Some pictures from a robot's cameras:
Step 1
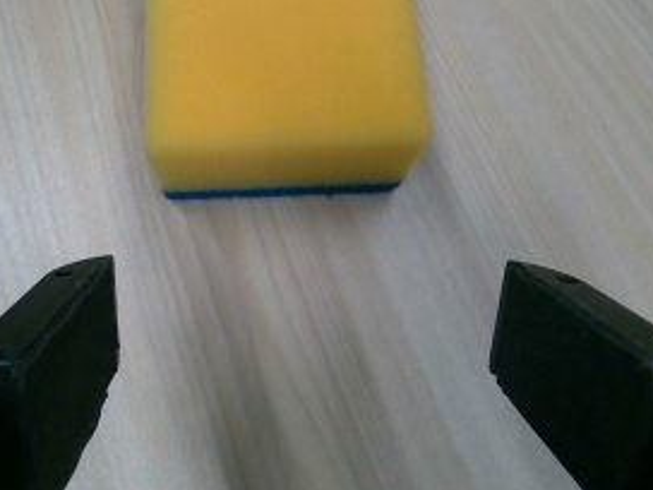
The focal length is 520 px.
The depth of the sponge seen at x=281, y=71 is 12.6 cm.
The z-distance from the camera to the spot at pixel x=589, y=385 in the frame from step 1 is 7.4 cm.
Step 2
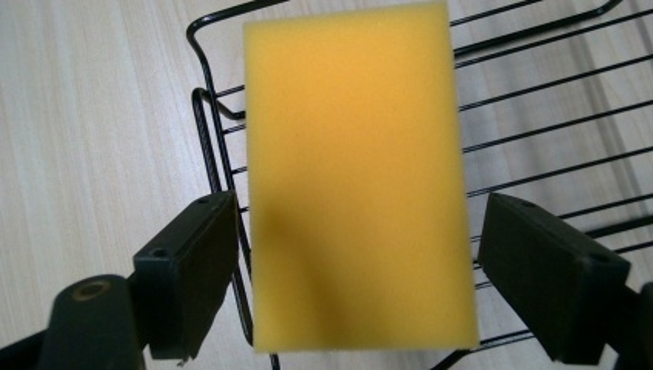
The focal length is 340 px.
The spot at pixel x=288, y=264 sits 10.3 cm from the camera.
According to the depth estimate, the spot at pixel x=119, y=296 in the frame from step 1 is 14.1 cm from the camera.
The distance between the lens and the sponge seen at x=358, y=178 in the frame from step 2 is 10.4 cm.
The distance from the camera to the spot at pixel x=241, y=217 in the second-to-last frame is 15.1 cm.
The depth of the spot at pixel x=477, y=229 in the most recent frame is 16.6 cm.
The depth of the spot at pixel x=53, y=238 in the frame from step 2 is 18.7 cm.
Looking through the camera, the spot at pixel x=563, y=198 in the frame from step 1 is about 16.6 cm away.
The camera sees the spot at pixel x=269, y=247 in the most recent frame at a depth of 10.4 cm.
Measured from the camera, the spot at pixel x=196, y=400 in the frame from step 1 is 13.7 cm away.
